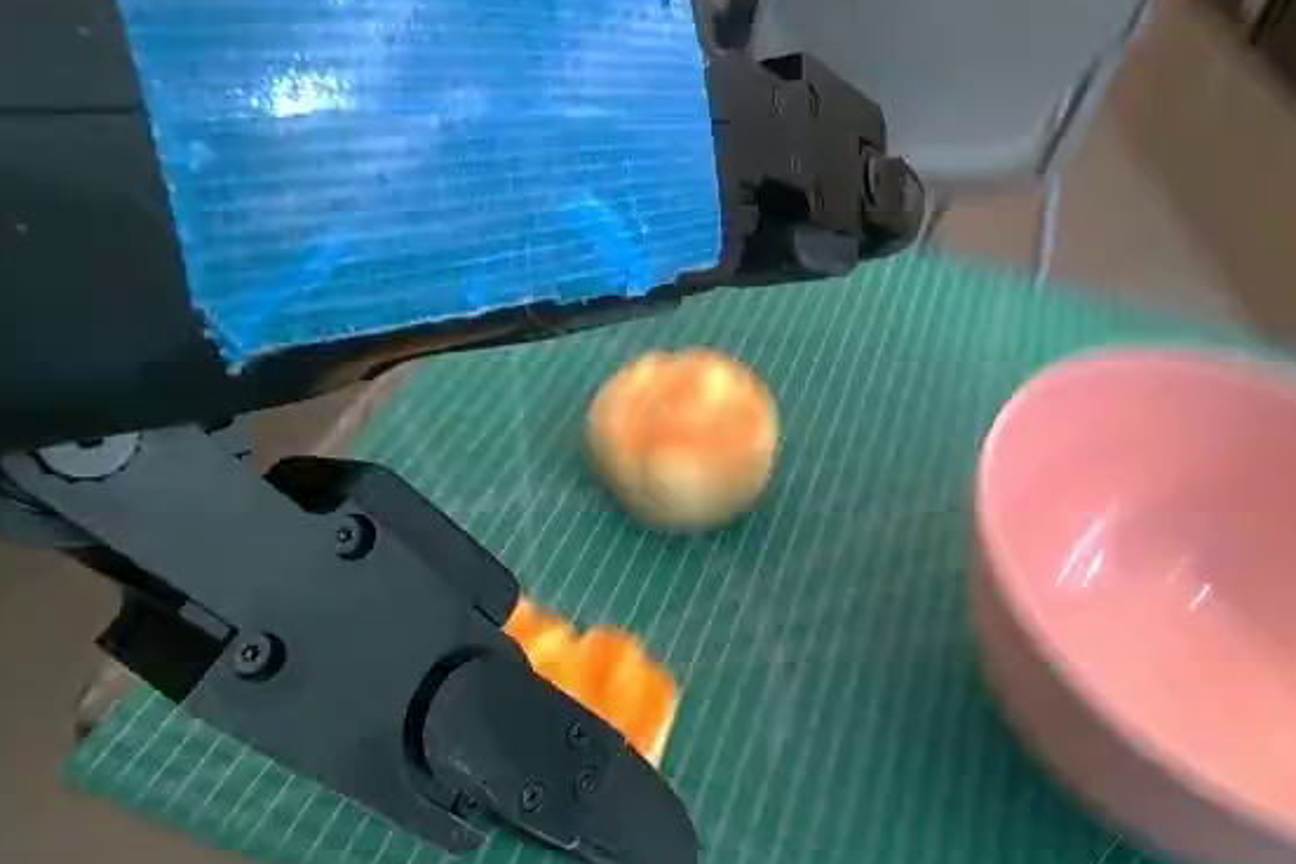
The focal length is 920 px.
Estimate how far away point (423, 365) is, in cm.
42.9
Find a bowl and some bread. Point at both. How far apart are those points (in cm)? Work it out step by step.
Bowl: at (1229, 567), depth ≈ 37.7 cm
Bread: at (686, 419), depth ≈ 36.2 cm
Offset in the image plane ≈ 23.1 cm
Depth offset = 37.7 − 36.2 = 1.5 cm
Distance = √(offset in the image plane² + depth offset²) = √(23.1² + 1.5²) = 23.1 cm
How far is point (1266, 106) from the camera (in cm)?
243.9
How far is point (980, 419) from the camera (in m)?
0.45
